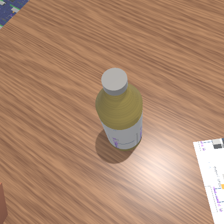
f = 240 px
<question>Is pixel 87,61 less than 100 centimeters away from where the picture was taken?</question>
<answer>Yes.</answer>
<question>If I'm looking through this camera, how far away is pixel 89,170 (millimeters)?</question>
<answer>Around 447 millimeters.</answer>
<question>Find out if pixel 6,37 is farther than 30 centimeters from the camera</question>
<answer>Yes.</answer>
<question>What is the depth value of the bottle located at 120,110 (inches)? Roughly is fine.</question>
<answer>Its depth is about 12 inches.</answer>
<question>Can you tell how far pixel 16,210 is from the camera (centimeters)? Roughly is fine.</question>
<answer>Roughly 43 centimeters from the viewpoint.</answer>
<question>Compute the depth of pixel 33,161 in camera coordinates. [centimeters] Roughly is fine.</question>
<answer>Estimated at 46 centimeters.</answer>
